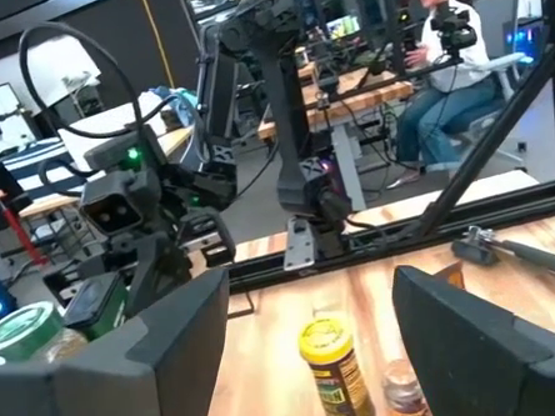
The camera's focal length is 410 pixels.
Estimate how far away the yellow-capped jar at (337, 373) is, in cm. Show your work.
Physical size ~ 4.1 cm
Edges: (316, 380), (358, 367)
Apparent size = sqrt((358 - 316)**2 + (380 - 367)**2) = 44 px
Depth = focal length * physical size / apparent size = 410 * 4.1 / 44 = 38.2 cm
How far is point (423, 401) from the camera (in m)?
0.359
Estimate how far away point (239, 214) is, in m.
3.360
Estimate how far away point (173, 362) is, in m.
0.066
